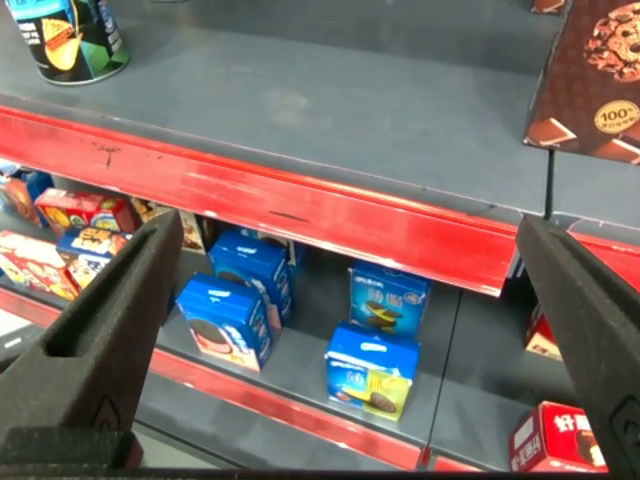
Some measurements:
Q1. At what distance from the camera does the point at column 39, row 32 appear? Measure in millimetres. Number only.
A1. 302

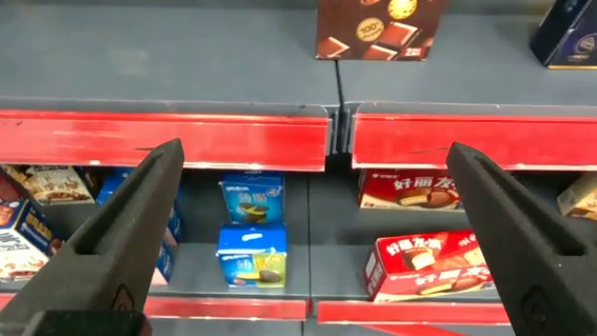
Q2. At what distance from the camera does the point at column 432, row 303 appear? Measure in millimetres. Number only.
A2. 577

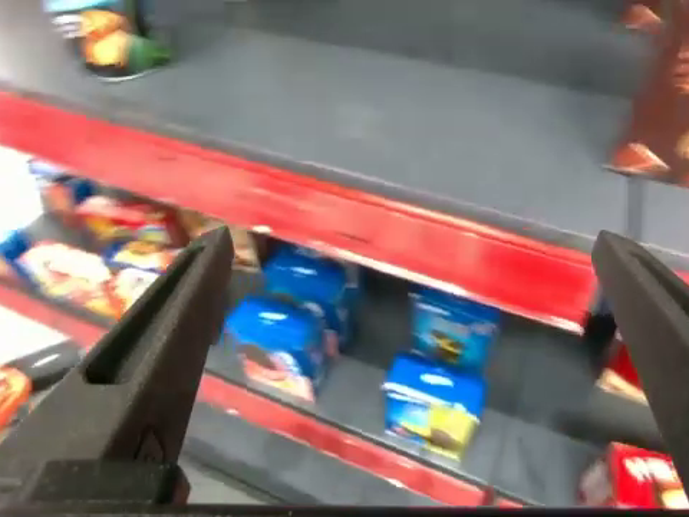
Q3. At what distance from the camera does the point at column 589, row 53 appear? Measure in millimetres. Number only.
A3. 341

